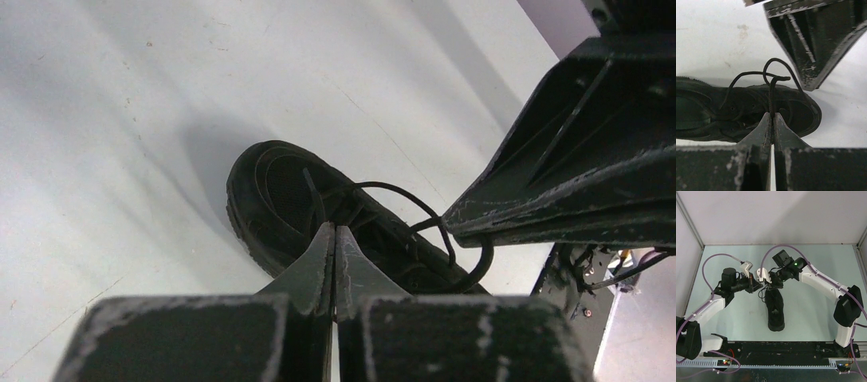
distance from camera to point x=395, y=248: 0.24 metres
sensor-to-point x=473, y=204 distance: 0.14 metres
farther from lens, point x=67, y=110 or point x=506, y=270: point x=506, y=270
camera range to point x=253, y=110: 0.32 metres
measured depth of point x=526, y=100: 0.52 metres
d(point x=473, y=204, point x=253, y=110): 0.24 metres
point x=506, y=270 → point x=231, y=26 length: 0.40 metres
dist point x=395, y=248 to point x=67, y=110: 0.26 metres
